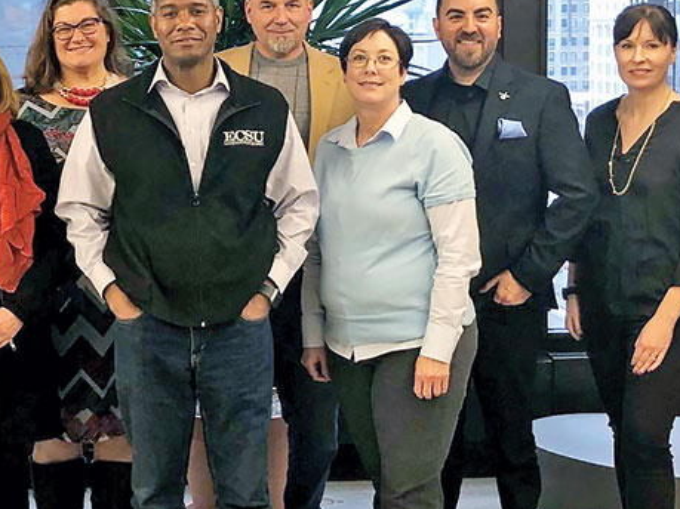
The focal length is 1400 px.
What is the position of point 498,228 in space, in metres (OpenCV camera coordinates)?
(0.42, -0.07, 3.77)

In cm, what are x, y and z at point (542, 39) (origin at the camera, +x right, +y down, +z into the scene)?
(78, -83, 549)

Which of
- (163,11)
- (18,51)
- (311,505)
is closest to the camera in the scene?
(163,11)

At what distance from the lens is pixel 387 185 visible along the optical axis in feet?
10.9

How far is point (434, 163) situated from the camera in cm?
333

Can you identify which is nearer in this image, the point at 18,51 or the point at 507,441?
the point at 507,441

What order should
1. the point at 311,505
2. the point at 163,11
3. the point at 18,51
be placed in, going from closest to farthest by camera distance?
the point at 163,11, the point at 311,505, the point at 18,51

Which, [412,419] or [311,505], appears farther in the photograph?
[311,505]

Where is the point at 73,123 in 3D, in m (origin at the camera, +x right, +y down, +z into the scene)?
(-0.71, -0.35, 3.70)

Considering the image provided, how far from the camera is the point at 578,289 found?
12.9ft

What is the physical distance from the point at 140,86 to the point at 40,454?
1.05 metres

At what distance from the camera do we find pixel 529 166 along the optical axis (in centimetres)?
376

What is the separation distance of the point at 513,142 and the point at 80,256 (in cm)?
119

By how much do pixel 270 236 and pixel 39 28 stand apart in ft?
3.18

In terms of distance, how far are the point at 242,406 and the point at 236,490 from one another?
8.5 inches

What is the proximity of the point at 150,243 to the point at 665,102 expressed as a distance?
146 centimetres

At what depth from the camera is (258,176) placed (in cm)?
334

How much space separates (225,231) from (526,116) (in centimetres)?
95

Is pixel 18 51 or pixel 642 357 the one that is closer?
pixel 642 357

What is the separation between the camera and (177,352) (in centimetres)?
332

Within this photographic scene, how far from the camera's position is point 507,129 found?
3.76m

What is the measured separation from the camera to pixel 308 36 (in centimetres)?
442

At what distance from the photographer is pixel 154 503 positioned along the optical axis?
3.39 metres
